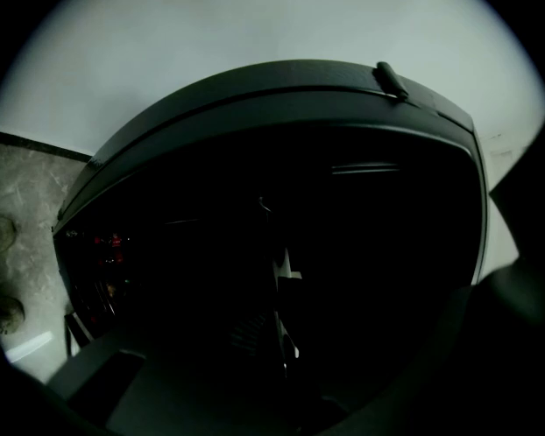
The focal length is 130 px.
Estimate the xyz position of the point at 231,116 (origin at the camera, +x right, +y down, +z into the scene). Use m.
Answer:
(-0.012, -0.030, 0.032)

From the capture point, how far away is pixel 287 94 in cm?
3.1

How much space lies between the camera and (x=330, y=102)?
0.030 metres

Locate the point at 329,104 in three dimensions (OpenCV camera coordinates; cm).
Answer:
(1.7, -3.4, 3.0)

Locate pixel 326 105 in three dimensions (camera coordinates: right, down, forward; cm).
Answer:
(1.6, -3.4, 3.1)

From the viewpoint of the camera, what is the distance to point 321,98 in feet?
0.100

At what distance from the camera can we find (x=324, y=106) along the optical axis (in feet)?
0.100

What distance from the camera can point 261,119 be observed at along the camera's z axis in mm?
32

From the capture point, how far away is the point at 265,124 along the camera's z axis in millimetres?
32

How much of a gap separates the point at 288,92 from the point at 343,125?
0.020 meters

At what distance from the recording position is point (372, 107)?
0.029m

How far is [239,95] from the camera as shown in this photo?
32 millimetres

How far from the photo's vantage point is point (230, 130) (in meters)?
0.033

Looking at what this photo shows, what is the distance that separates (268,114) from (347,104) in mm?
25
